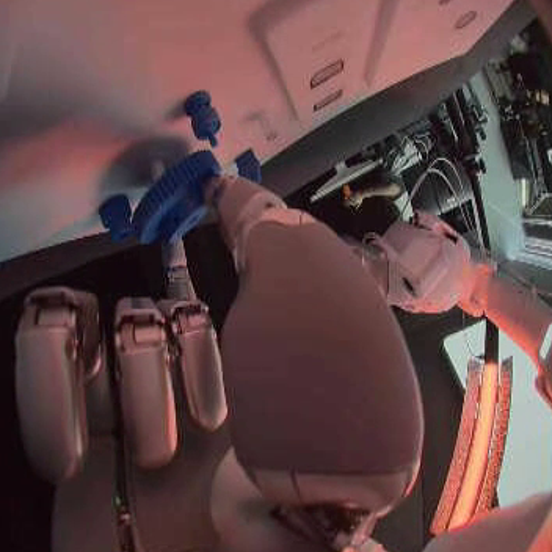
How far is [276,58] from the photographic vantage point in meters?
0.075

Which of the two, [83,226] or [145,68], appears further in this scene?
[83,226]

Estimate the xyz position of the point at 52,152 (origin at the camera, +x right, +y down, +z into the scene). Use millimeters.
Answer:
(-83, -40, 45)

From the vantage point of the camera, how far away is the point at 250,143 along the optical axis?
16.4 centimetres

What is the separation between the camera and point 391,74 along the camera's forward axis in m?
0.144

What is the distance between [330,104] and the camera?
0.483 feet

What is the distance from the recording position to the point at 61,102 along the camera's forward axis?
35 mm

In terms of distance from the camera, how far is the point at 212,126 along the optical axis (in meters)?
0.085

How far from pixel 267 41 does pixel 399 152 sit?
1.443m

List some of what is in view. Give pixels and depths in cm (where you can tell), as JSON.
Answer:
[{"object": "gear", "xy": [181, 193]}, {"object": "small blue peg", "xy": [199, 110], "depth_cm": 8.0}]

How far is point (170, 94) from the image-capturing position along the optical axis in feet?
0.226

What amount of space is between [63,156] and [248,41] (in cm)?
8.6

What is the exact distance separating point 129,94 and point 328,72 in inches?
4.24

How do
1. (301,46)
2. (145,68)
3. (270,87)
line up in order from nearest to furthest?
(145,68) → (301,46) → (270,87)

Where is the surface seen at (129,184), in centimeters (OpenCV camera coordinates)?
(-9.1, -4.8, 10.7)

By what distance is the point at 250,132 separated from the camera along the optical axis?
145 mm

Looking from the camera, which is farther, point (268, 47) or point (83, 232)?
point (83, 232)

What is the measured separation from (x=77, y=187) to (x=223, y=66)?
0.087 m
